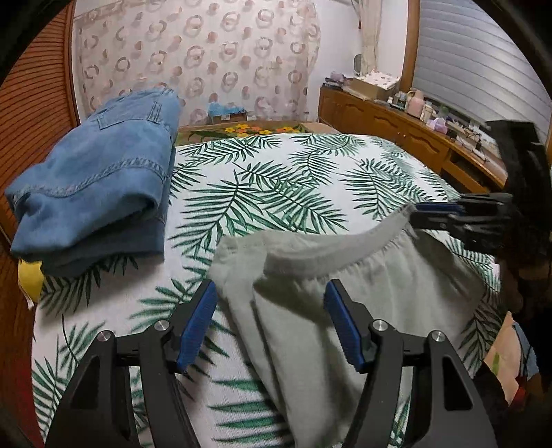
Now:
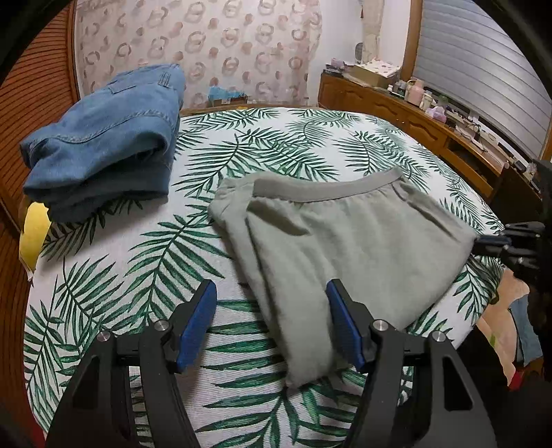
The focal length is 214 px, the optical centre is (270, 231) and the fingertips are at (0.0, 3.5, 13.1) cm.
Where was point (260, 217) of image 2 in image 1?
[268, 298]
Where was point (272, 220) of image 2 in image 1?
[280, 301]
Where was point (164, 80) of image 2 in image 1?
[154, 114]
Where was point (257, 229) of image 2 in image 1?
[265, 314]
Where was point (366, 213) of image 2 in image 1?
[376, 276]
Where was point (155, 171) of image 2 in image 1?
[148, 229]
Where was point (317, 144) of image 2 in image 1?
[323, 181]
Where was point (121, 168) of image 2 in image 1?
[110, 229]
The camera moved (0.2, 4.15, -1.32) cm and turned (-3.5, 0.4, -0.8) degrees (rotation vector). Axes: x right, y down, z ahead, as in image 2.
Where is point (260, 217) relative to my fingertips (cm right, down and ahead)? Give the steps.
In image 1: (268, 298)
Lens distortion: small
Corrected for the turn = (268, 298) rotated by (3.5, -0.4, 0.8) degrees = (266, 284)
Shift in y = 284 - 217 = 67 px
Pixels from centre = 284 - 231 = 53 px
Depth = (focal length * move down - pixels from centre * move ahead) / shift = (214 * 4.15 - 53 * (-1.32)) / 67 = (888.1 - (-69.96)) / 67 = 958.06 / 67 = 14.3 cm
Right of the camera = (x - centre x) * depth / focal length = (260 - 270) * 14.3 / 214 = -0.7 cm
Down from the camera = (y - centre y) * depth / focal length = (217 - 231) * 14.3 / 214 = -0.9 cm
Offset = (right, down, depth) - fingertips = (-0.7, -0.9, 14.3) - (0.0, 3.5, 13.1) = (-0.7, -4.4, 1.2) cm
Would closing now pinch that exact spot? no
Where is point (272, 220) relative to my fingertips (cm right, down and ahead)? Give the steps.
In image 1: (280, 301)
Lens distortion: small
Corrected for the turn = (280, 301) rotated by (3.5, -0.4, 0.8) degrees = (277, 287)
Shift in y = 287 - 220 = 67 px
Pixels from centre = 287 - 231 = 56 px
Depth = (focal length * move down - pixels from centre * move ahead) / shift = (214 * 4.15 - 56 * (-1.32)) / 67 = (888.1 - (-73.92)) / 67 = 962.02 / 67 = 14.4 cm
Right of the camera = (x - centre x) * depth / focal length = (272 - 270) * 14.4 / 214 = 0.1 cm
Down from the camera = (y - centre y) * depth / focal length = (220 - 231) * 14.4 / 214 = -0.7 cm
Offset = (right, down, depth) - fingertips = (0.1, -0.7, 14.4) - (0.0, 3.5, 13.1) = (0.1, -4.2, 1.3) cm
Would closing now pinch that exact spot? no
